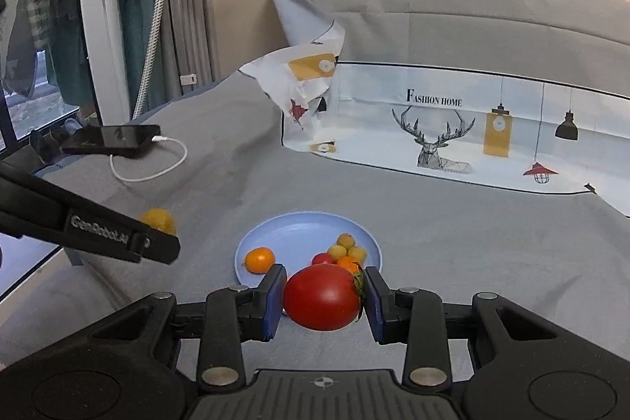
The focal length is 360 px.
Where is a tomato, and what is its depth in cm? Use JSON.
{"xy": [322, 303], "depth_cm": 11.7}
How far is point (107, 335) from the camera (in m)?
0.070
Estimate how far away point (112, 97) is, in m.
1.042
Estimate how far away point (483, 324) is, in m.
0.076
